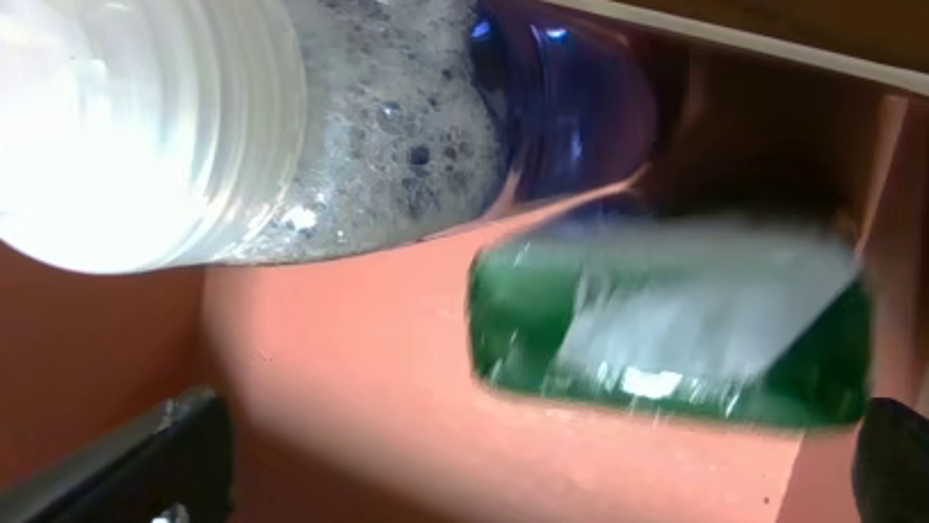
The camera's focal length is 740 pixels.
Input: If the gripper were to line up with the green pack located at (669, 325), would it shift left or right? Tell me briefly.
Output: Right, judging by the image.
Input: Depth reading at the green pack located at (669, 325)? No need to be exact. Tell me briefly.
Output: It's roughly 10 cm from the lens.
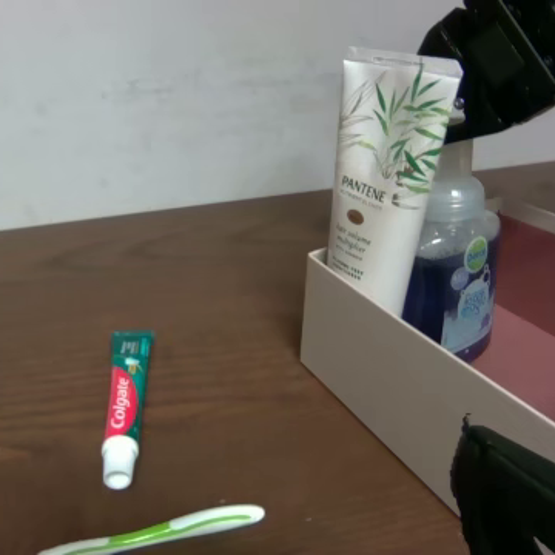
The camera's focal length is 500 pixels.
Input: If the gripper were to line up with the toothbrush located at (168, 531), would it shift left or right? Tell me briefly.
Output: Left, judging by the image.
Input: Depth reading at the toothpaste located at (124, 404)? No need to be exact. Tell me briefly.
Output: It's roughly 31 cm from the lens.
